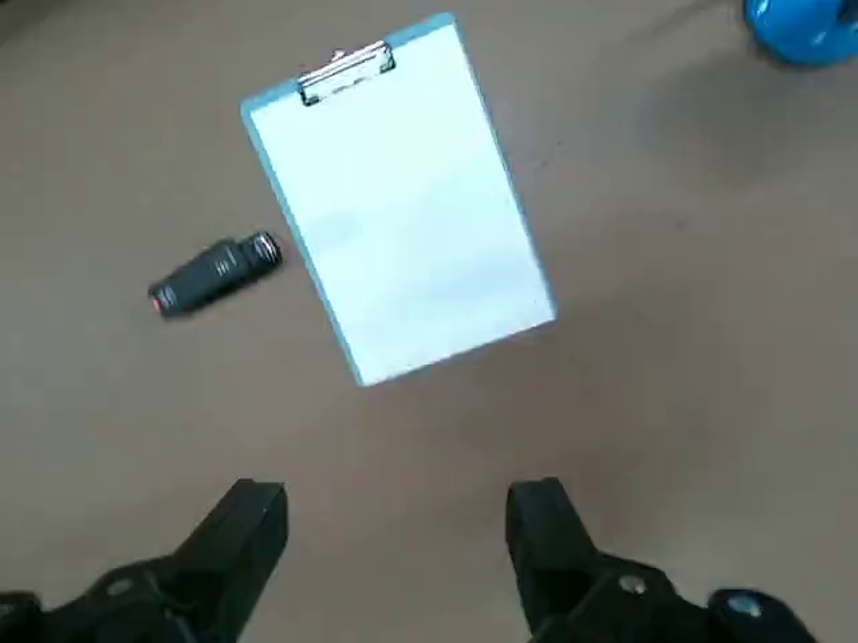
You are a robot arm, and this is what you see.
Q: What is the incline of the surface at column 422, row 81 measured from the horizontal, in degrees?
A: 1
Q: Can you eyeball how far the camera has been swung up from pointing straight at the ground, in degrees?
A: 12
